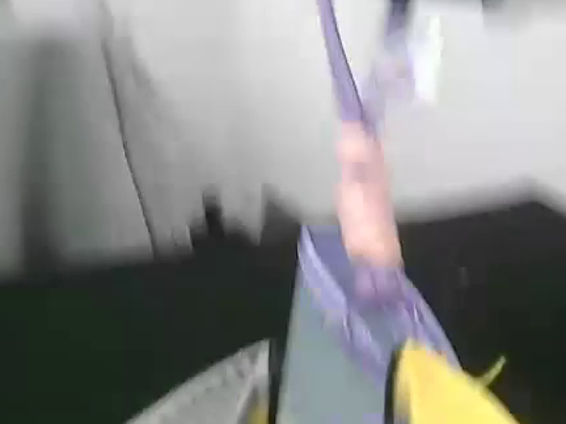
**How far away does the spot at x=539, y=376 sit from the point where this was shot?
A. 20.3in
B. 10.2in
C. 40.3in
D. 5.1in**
A

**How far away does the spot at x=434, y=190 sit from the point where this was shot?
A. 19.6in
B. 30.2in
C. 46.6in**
C

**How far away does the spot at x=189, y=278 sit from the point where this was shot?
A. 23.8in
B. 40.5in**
A

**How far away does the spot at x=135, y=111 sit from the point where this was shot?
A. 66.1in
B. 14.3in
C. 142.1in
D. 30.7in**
D

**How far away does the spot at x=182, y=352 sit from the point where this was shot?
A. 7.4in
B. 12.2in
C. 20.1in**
C

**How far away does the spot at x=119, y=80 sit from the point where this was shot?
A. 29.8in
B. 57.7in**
A

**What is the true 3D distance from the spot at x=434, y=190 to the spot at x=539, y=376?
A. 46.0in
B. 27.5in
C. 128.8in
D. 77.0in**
B

